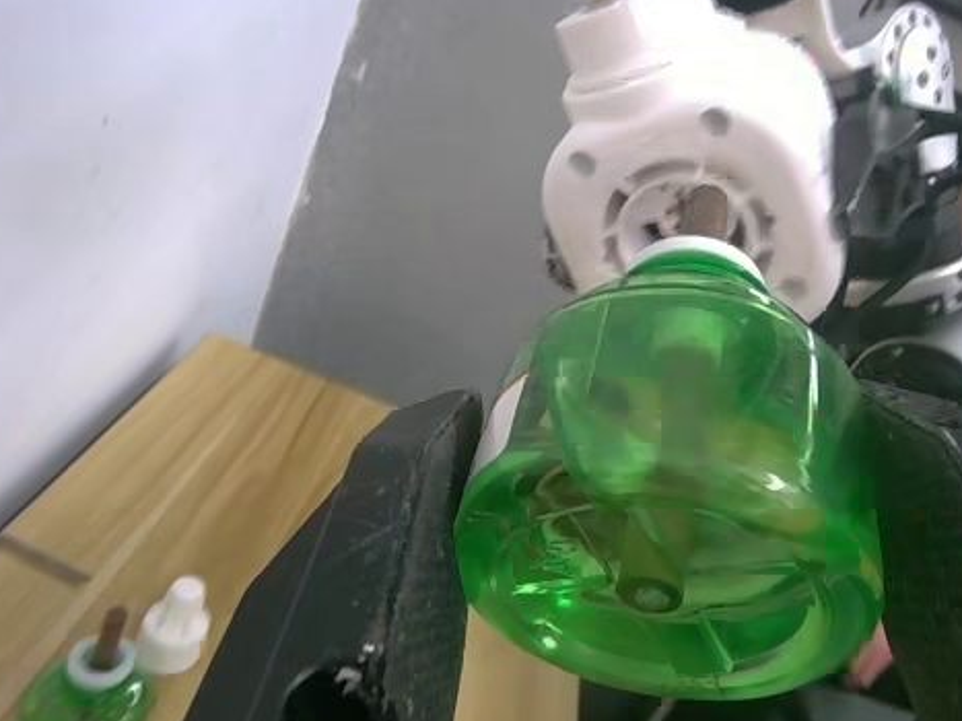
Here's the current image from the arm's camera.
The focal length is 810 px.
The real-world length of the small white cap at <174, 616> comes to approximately 4.4 cm.
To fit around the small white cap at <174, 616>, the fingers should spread 2.8 cm.
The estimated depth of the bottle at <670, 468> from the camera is 7.3 cm.
